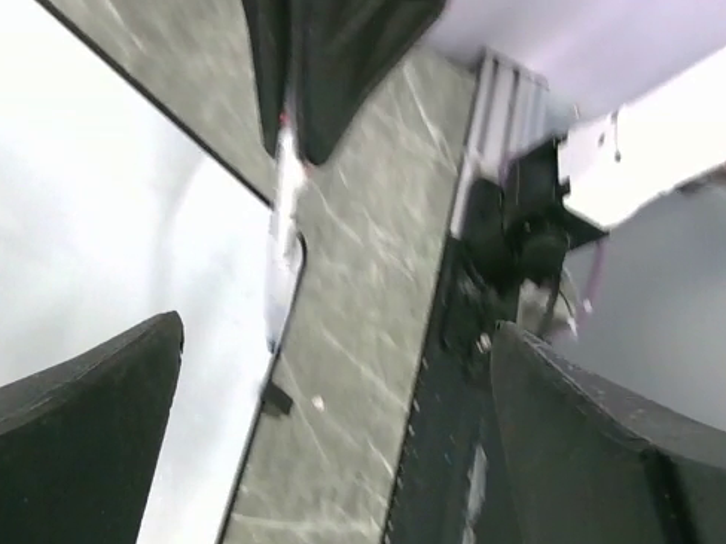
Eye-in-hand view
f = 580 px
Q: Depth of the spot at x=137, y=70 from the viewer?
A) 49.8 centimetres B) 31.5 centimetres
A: A)
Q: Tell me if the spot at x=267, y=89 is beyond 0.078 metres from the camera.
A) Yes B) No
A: A)
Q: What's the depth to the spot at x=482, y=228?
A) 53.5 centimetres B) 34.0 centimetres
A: A)
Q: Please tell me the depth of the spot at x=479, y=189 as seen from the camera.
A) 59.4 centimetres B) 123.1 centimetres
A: A)
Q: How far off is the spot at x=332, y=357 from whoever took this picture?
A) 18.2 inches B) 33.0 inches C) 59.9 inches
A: A)
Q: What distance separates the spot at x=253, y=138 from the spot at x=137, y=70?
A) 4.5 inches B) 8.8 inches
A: A)
